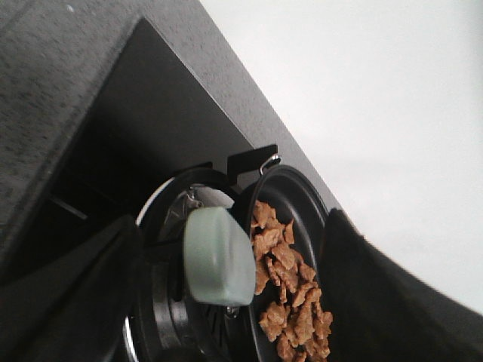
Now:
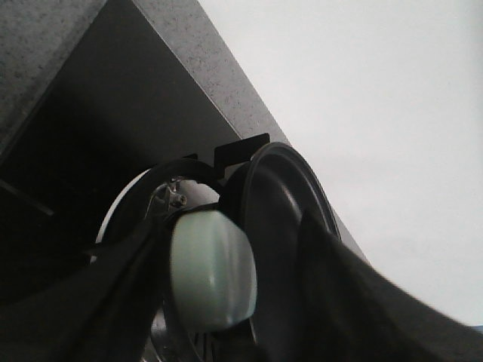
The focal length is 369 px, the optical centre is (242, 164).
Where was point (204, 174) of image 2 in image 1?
[218, 181]
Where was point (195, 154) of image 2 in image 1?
[211, 163]
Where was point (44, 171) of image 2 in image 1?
[87, 185]
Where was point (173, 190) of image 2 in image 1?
[192, 197]
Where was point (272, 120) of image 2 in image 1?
[280, 124]
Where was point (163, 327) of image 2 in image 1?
[185, 318]
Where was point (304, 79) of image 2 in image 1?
[311, 87]
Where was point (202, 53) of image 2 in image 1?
[216, 67]
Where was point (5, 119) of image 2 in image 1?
[55, 143]
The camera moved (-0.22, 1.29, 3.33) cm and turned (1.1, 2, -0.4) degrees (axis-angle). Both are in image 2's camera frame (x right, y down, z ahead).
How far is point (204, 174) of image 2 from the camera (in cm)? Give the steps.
In image 1: (218, 181)
Lens distortion: small
With the camera's turn undone = (218, 181) rotated by (-1.1, -2, 0.4) degrees = (205, 188)
Disparity in y = 188 − 174 = 14 px
Pixels from centre = 188 − 164 = 24 px
Depth = (focal length × move down − pixels from centre × move ahead) / disparity = (369 × 1.29 − 24 × 3.33) / 14 = (476.01 − 79.92) / 14 = 396.09 / 14 = 28.3 cm
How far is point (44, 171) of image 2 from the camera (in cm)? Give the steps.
In image 1: (87, 185)
Lens distortion: small
With the camera's turn undone = (87, 185) rotated by (-1.1, -2, 0.4) degrees = (71, 191)
Disparity in x = 71 − 44 = 27 px
Pixels from centre = 71 − 242 = -171 px
Depth = (focal length × move right − pixels from centre × move ahead) / disparity = (369 × (-0.22) − (-171) × 3.33) / 27 = (-81.18 − (-569.43)) / 27 = 488.25 / 27 = 18.1 cm
